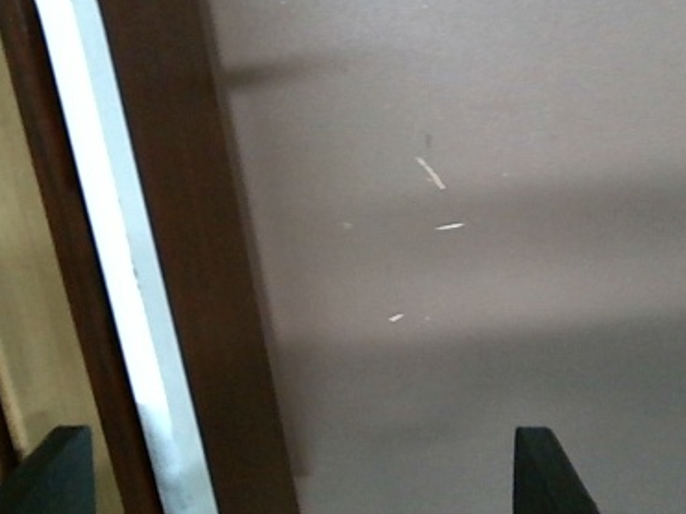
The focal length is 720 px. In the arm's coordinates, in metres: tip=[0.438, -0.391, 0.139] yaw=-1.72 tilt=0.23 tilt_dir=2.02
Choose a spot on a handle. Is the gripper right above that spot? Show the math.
Handle: at (106, 224)
Spot straight below the gripper: (389, 249)
Gap right in the image ≈ -0.039 m
Gap up in the image ≈ 0.053 m
Image right, in the arm's axes = (cos(yaw), sin(yaw)) = (cos(-1.72), sin(-1.72)) = (-0.149, -0.989)
Image up, in the arm's axes = (-sin(yaw), cos(yaw)) = (0.989, -0.149)
Move = gap right · image right + gap up · image up = -0.039 · (-0.149, -0.989) + 0.053 · (0.989, -0.149) = (0.058, 0.031) m
New position = tip + move = (0.438, -0.391) + (0.058, 0.031) = (0.496, -0.360) m
Length of the move = √(0.058² + 0.031²) = 0.066 m
Lined up (within 0.02 m)? 0.066 ≥ 0.02, so no
